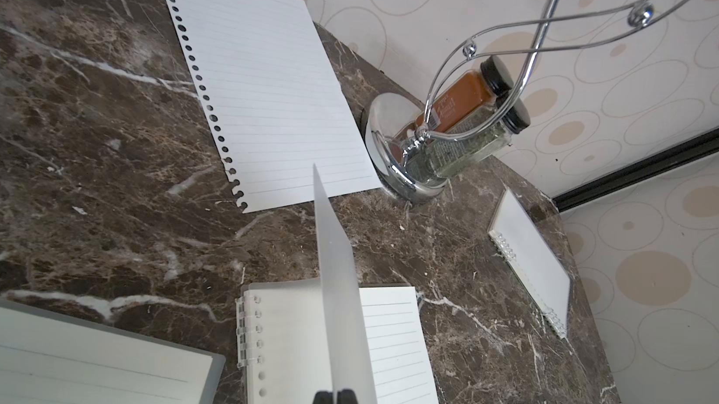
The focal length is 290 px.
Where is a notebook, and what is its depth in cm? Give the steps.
Location: (514, 233)
Opposite edges: (497, 208), (567, 312)
Size in the image = sqrt((567 - 497)**2 + (312 - 208)**2) = 125 px
Real size ~ 21.7 cm
Depth = focal length * real size / size in the image = 290 * 21.7 / 125 = 50.3 cm
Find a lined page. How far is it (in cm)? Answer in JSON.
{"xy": [281, 122], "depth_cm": 28.8}
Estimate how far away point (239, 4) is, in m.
0.309
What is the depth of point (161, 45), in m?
0.242
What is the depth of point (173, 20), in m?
0.256
